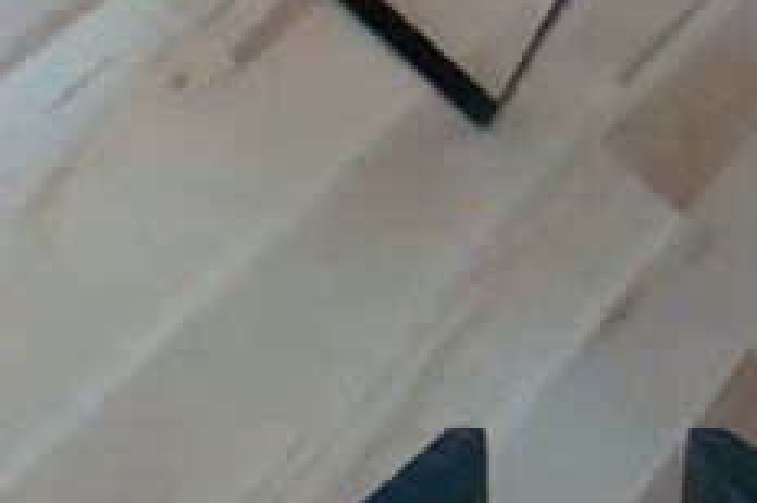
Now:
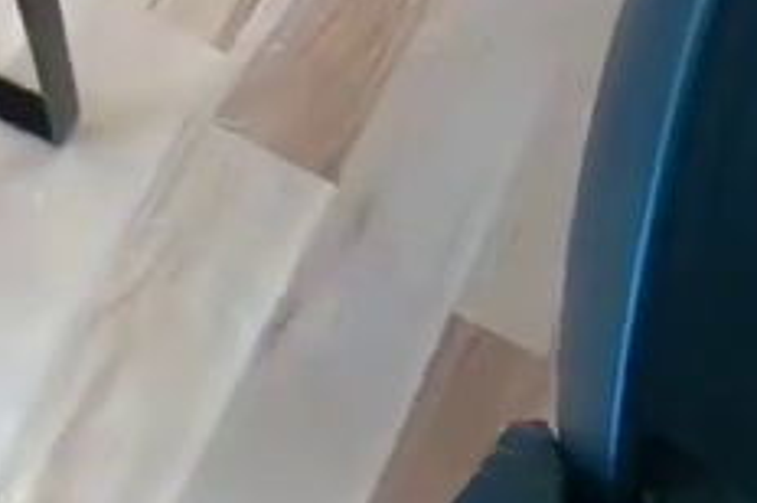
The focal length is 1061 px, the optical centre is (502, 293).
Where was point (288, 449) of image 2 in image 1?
[601, 415]
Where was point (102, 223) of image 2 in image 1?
[502, 197]
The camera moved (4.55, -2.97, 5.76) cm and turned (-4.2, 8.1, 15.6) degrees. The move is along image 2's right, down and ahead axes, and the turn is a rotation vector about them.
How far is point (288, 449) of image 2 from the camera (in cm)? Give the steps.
In image 1: (601, 415)
Lens distortion: small
With the camera's turn undone = (601, 415) rotated by (4.2, -8.1, -15.6) degrees = (471, 327)
Shift in x = 471 − 288 = 183 px
Pixels from centre = 471 − 502 = -31 px
Depth = (focal length × move right − pixels from centre × move ahead) / shift = (1061 × 4.55 − (-31) × 5.76) / 183 = (4827.55 − (-178.56)) / 183 = 5006.11 / 183 = 27.4 cm
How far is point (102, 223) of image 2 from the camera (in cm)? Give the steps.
In image 1: (502, 197)
Lens distortion: small
With the camera's turn undone = (502, 197) rotated by (4.2, -8.1, -15.6) degrees = (315, 141)
Shift in x = 315 − 102 = 213 px
Pixels from centre = 315 − 502 = -187 px
Depth = (focal length × move right − pixels from centre × move ahead) / shift = (1061 × 4.55 − (-187) × 5.76) / 213 = (4827.55 − (-1077.12)) / 213 = 5904.67 / 213 = 27.7 cm
